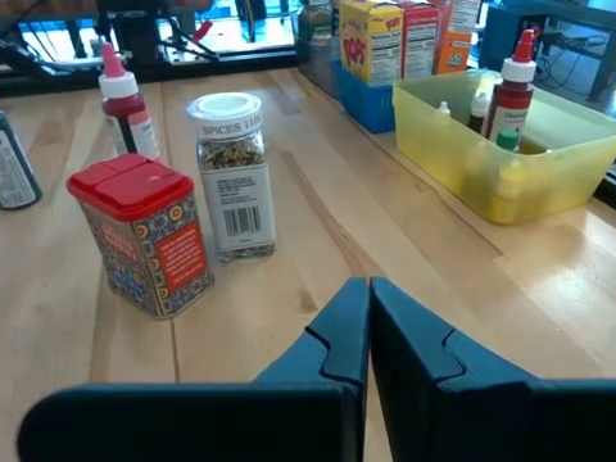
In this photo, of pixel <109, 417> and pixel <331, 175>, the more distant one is pixel <331, 175>.
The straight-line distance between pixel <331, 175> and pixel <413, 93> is 12.9 centimetres.
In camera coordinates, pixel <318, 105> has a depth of 54.9 centimetres.
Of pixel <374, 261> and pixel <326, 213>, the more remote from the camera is pixel <326, 213>.
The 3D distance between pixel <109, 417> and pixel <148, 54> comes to 68.9 centimetres.
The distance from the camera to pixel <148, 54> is 62.9 centimetres.
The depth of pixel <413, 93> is 42.8 centimetres.
